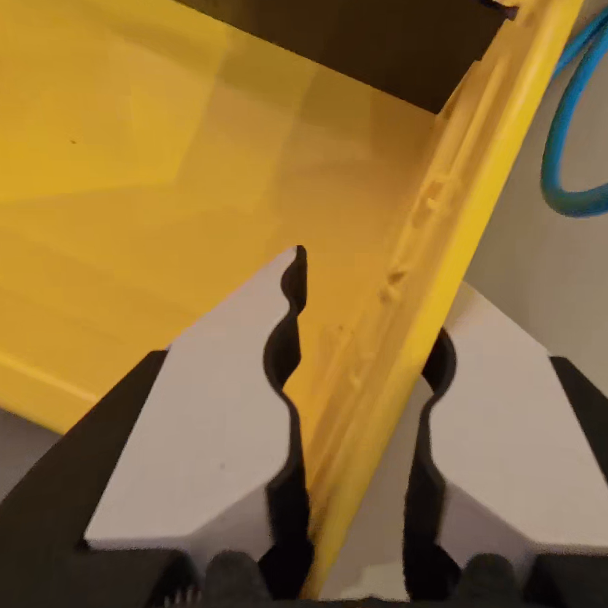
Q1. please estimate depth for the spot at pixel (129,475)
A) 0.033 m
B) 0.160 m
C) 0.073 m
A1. C

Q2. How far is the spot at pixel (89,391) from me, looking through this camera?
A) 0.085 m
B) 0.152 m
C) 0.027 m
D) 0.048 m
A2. B

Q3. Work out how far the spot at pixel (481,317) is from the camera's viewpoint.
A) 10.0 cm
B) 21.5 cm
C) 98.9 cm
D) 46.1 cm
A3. A

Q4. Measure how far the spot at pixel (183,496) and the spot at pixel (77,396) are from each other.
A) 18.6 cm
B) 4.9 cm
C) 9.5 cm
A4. C

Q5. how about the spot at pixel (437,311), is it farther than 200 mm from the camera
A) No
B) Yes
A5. A

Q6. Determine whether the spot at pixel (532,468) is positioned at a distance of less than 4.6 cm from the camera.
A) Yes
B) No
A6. B

